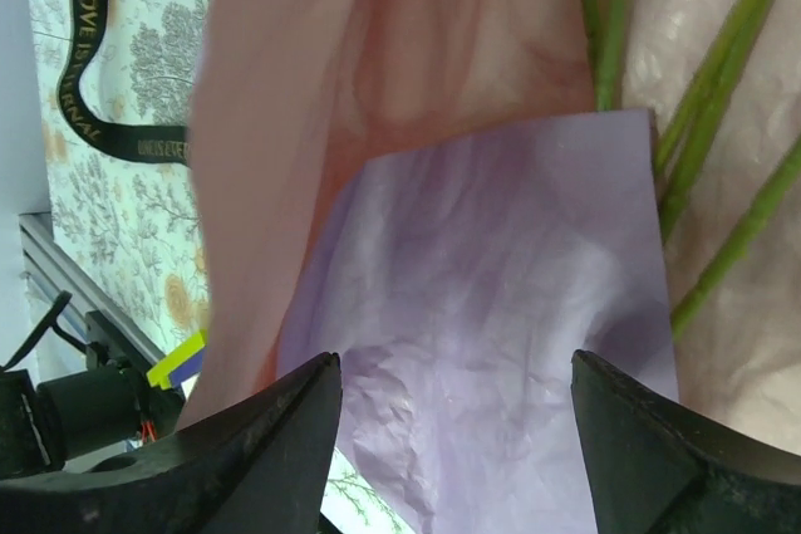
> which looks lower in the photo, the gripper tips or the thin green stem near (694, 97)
the gripper tips
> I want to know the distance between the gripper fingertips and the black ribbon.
33.4 centimeters
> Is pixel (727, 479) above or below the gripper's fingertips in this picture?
below
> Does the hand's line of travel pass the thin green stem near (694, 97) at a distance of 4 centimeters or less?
no
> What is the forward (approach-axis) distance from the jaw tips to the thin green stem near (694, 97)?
4.4 centimeters
